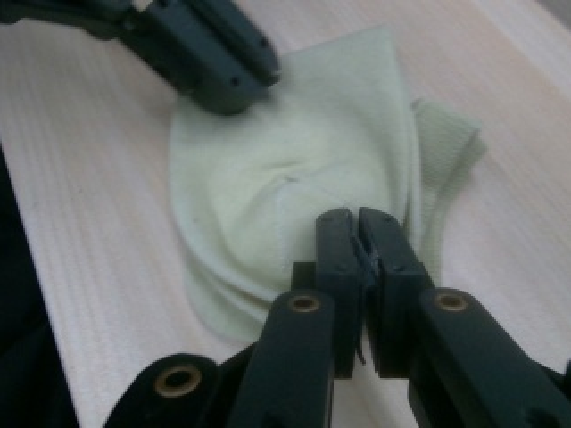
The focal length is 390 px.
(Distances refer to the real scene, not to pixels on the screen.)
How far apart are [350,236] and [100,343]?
0.088 m

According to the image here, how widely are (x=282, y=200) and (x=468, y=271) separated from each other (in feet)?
0.206

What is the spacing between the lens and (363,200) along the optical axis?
100mm

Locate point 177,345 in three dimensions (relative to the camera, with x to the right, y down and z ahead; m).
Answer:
(-0.032, 0.040, 0.120)

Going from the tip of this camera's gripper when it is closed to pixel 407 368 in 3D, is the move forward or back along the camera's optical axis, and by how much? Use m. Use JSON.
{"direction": "back", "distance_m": 0.042}

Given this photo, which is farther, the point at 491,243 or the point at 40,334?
the point at 40,334

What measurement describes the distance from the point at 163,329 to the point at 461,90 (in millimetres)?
133

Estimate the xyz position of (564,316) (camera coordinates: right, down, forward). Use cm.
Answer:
(8.3, 3.1, 10.8)

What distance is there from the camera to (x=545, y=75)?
13.9 cm

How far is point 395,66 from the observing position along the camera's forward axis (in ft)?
0.371

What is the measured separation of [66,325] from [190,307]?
0.039m

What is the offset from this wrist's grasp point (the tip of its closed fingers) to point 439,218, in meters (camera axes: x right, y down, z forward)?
(0.031, -0.005, 0.009)

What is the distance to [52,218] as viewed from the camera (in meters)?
0.141

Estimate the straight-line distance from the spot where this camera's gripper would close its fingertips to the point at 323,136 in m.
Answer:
0.031

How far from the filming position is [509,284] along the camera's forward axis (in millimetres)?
114

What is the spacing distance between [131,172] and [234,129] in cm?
4.5

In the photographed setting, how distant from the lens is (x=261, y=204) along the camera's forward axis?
10.6 centimetres

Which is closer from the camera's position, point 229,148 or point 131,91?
point 229,148

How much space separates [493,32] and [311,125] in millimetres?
93

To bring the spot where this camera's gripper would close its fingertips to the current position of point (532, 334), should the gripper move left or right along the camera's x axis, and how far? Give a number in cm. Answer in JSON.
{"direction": "right", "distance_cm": 5.4}

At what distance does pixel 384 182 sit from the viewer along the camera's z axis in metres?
0.101

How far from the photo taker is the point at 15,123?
0.520 ft

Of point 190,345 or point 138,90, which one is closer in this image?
point 190,345

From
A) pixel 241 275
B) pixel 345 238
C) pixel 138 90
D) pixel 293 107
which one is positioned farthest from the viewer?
pixel 138 90

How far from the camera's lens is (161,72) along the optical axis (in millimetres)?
119

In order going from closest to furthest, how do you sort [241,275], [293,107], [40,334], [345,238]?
1. [345,238]
2. [241,275]
3. [293,107]
4. [40,334]

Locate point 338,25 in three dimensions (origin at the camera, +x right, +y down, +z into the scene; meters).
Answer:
(0.022, -0.078, 0.159)
